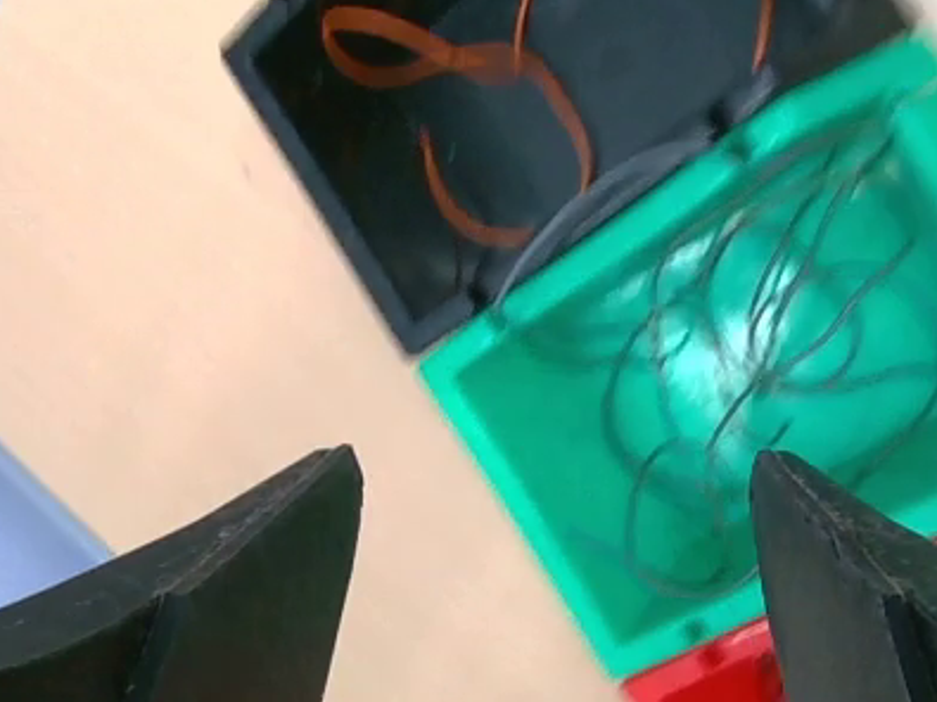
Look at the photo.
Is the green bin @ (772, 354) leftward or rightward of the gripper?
right

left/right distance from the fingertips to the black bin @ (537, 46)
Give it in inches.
0.5 in to the left

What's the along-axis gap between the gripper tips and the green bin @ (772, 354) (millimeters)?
130 mm

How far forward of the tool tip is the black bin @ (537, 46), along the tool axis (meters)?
0.224 m

